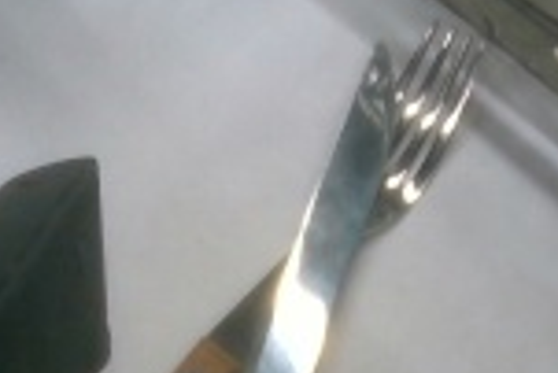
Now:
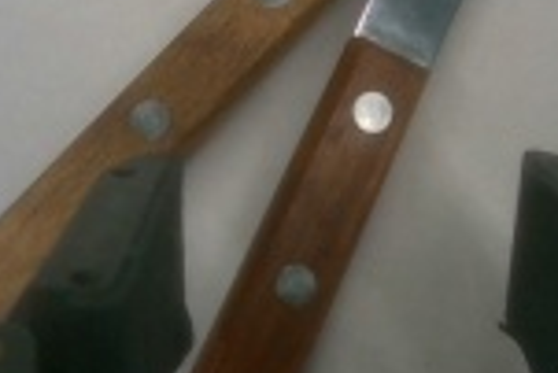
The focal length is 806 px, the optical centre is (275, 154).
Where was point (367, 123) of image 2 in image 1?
out of view
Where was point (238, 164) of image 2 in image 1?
out of view
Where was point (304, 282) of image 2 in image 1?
out of view
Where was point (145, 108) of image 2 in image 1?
out of view
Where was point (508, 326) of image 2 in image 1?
on the gripper
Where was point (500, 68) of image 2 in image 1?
out of view
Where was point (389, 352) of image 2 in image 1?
out of view
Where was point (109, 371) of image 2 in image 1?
on the gripper
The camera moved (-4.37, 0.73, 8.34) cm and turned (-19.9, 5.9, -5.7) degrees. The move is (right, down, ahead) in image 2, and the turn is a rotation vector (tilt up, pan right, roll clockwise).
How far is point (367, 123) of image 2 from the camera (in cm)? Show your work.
Match in image 1: out of view, so can't triangulate
Depth by eye ≈ 11.6 cm
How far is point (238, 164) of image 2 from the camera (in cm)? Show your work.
Match in image 1: out of view, so can't triangulate
Depth by eye ≈ 13.1 cm
